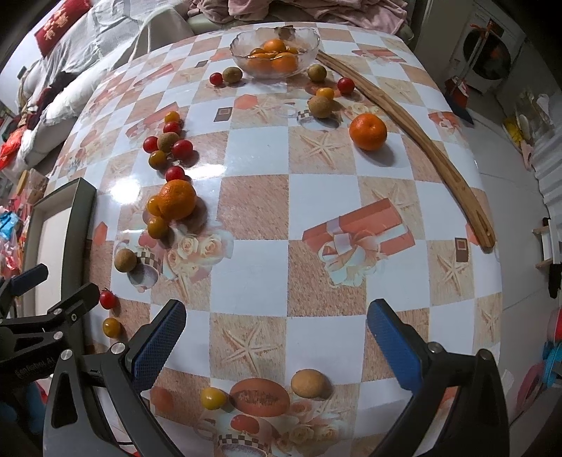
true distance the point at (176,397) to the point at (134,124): 14 in
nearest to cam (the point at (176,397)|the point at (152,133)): the point at (176,397)
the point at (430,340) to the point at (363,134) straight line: 8 in
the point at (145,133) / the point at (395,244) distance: 13 in
